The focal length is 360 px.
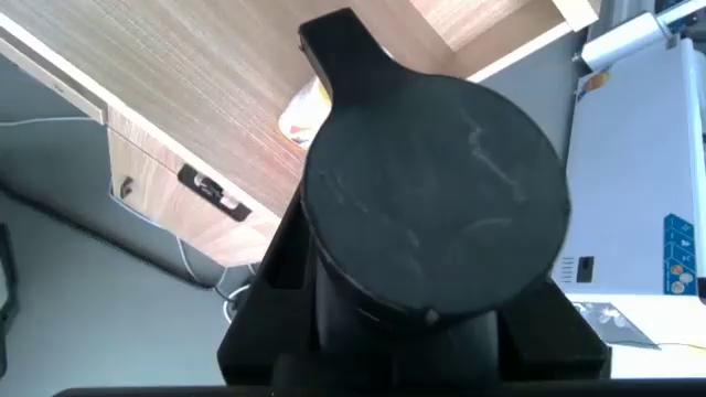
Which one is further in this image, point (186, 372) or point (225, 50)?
point (186, 372)

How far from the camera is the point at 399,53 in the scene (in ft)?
1.983

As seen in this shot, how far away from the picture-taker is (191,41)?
0.425m

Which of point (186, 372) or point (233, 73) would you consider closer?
point (233, 73)

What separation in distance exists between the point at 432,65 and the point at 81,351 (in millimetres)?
1043

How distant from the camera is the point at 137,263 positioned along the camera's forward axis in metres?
0.966

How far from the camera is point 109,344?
903mm

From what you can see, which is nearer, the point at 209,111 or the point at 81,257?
the point at 209,111

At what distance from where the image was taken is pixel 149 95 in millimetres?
387

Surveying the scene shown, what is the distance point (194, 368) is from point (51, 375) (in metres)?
0.319

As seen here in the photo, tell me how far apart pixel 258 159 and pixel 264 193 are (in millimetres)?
43

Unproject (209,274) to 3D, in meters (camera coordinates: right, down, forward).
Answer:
(-0.421, 0.235, 1.064)

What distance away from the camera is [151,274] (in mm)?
980

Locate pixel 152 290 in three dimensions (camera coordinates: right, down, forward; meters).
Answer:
(-0.541, 0.262, 0.974)

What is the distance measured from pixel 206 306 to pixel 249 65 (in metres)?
0.818

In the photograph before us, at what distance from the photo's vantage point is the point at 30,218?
2.822ft

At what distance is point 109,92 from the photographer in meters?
0.367

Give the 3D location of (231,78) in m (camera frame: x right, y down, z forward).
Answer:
(-0.147, -0.144, 0.441)

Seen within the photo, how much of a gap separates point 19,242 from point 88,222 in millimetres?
140

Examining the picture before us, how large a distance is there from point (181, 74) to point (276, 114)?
117mm

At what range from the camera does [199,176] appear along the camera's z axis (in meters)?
0.468
